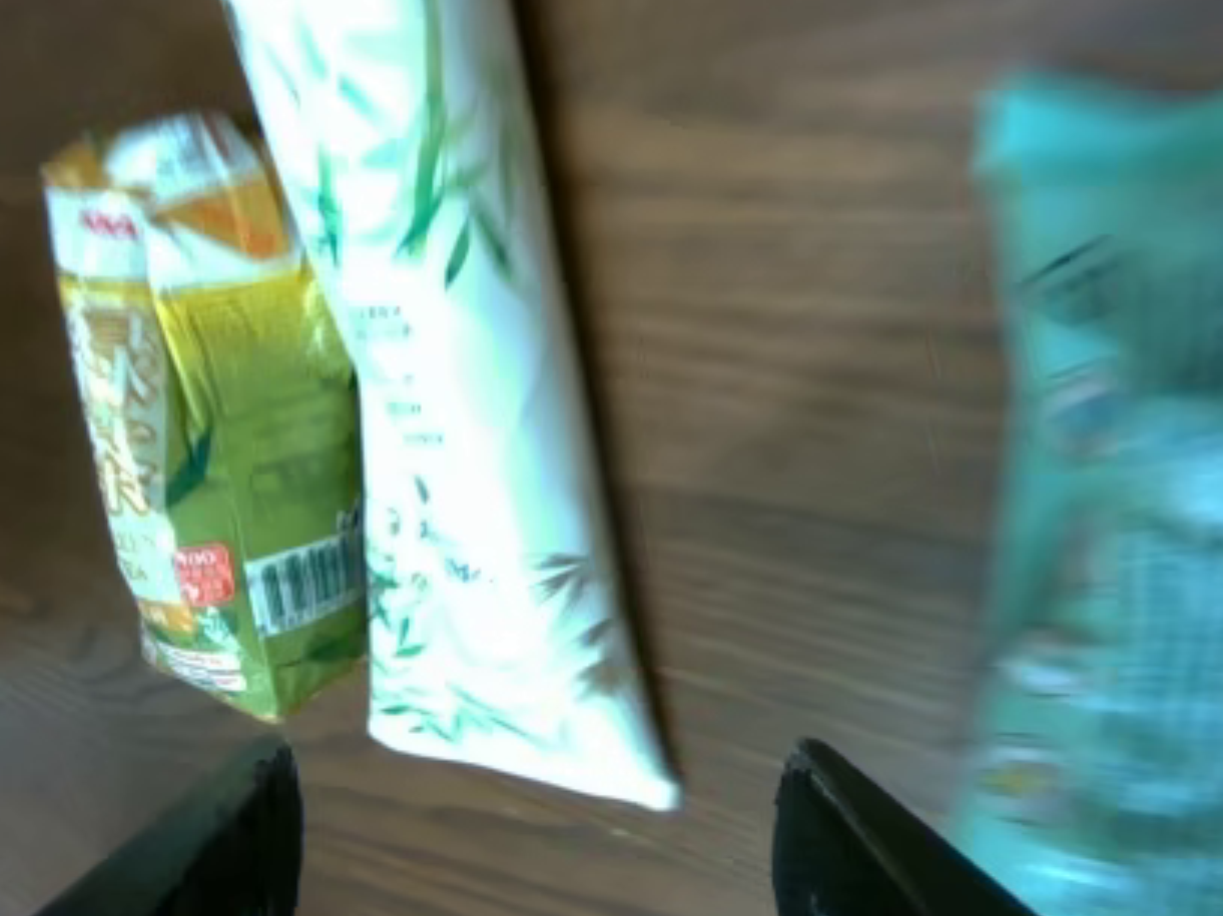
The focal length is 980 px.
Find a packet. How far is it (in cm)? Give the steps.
Position in the image: (211, 358)
Edge pixels: (158, 121), (287, 710)
Apparent size = √((287 - 158)² + (710 - 121)²) = 603 px
Physical size ≈ 13.6 cm
Distance = focal length · physical size / apparent size = 980 · 13.6 / 603 = 22.1 cm
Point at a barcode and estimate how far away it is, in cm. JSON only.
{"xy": [311, 578], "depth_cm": 23.1}
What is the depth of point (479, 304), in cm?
17.0
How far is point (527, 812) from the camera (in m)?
0.245
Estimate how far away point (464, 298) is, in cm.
16.9
